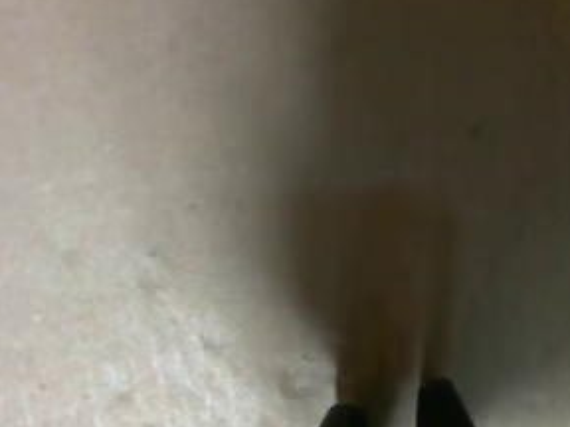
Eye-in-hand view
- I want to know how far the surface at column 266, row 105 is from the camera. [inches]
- It's roughly 3.4 inches from the lens.
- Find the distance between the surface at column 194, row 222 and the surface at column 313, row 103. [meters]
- Roughly 0.023 meters in a straight line.
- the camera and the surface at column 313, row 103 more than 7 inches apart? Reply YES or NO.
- NO
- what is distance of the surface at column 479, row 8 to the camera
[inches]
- Its depth is about 3.1 inches.
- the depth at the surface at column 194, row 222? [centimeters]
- 9.2 centimeters.
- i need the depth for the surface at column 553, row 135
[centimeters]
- It's 8.1 centimeters away.
